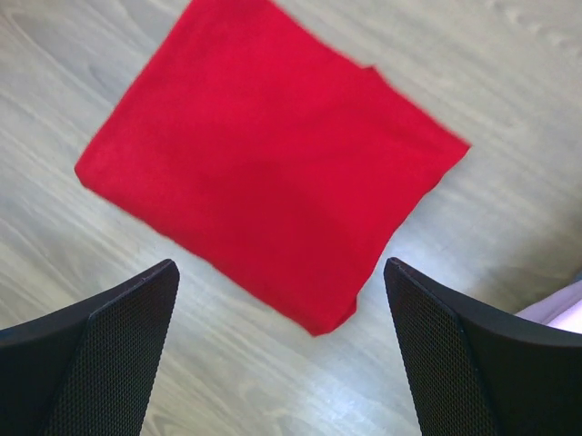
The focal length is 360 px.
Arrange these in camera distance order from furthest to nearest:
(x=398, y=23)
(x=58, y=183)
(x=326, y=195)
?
(x=58, y=183) → (x=398, y=23) → (x=326, y=195)

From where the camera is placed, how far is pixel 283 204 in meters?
0.280

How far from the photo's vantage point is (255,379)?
298mm

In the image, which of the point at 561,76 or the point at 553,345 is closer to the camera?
the point at 553,345

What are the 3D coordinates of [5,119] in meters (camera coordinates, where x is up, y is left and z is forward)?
(0.094, 0.270, 0.330)

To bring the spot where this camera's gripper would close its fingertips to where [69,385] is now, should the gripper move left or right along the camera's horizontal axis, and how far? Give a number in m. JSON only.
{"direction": "left", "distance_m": 0.044}

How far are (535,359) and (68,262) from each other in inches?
14.04

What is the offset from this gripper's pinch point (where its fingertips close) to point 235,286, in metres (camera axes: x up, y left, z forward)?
(-0.037, 0.043, 0.154)

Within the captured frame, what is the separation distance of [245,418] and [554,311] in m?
0.245

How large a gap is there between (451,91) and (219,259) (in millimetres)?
233

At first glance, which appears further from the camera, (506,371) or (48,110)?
(48,110)

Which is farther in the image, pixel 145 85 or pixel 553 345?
pixel 145 85

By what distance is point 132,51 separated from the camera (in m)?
0.320

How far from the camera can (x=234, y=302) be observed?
0.302 meters

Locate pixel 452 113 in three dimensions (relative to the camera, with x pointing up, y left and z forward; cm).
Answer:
(8.7, -13.0, 29.0)

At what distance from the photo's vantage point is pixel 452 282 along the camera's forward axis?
28.6 centimetres

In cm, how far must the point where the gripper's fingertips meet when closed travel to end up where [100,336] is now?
7.4

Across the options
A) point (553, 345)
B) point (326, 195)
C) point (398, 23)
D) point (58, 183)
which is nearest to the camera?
point (553, 345)

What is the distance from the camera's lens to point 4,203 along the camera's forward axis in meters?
0.327

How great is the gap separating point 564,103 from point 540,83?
24 mm

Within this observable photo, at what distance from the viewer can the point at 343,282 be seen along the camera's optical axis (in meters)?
0.273

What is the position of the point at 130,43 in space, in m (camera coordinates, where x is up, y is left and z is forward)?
(0.160, 0.148, 0.320)

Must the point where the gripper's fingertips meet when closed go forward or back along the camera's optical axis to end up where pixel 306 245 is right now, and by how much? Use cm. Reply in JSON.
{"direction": "forward", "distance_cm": 12.8}

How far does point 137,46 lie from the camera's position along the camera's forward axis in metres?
0.319

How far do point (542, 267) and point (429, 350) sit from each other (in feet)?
0.782

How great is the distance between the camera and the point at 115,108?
0.964ft

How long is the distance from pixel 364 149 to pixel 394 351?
0.164m
